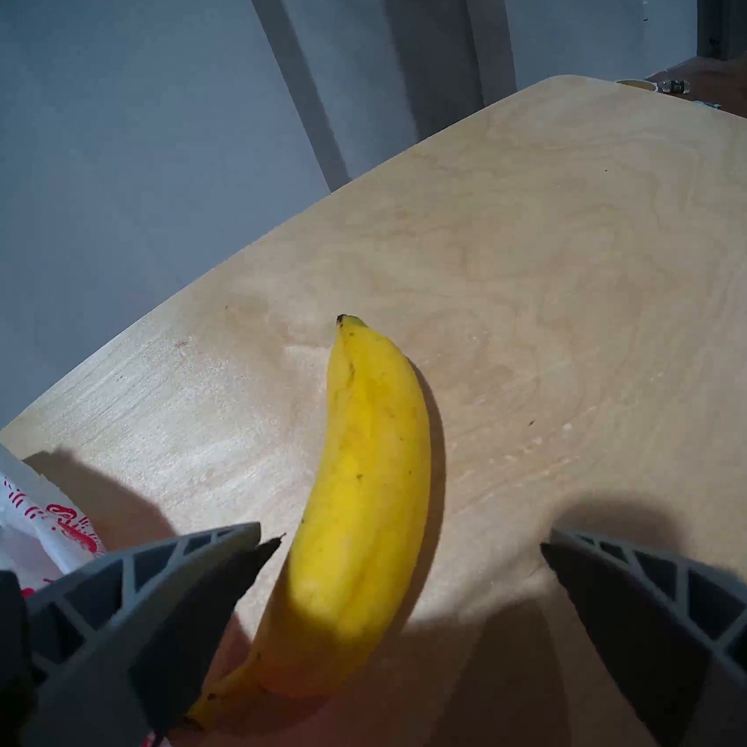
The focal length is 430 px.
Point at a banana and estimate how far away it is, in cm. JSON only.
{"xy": [348, 570], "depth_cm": 10.7}
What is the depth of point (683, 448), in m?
0.133
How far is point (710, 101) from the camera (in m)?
1.755
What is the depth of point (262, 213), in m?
1.149
